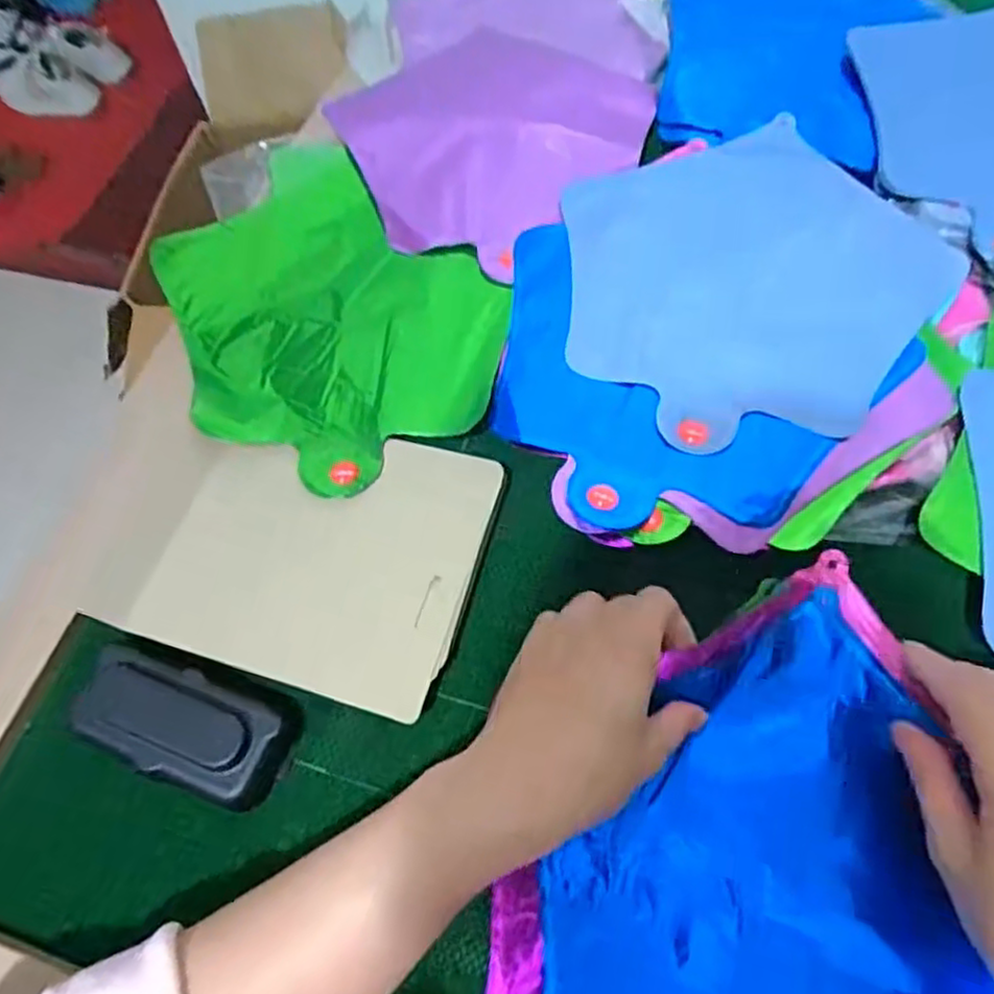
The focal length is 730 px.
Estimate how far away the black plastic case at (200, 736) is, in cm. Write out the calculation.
Opposite edges: (83, 684), (283, 764)
True span ≈ 10.1 cm
Apparent span = √((283 − 83)² + (764 − 684)²) = 215 px
Distance from the camera = focal length × true span ÷ apparent span = 730 × 10.1 ÷ 215 = 34.3 cm
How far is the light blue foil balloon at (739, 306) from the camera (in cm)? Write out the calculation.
Opposite edges: (572, 273), (968, 273)
True span ≈ 23.6 cm
Apparent span = 968 − 572 = 396 px
Distance from the camera = focal length × true span ÷ apparent span = 730 × 23.6 ÷ 396 = 43.5 cm
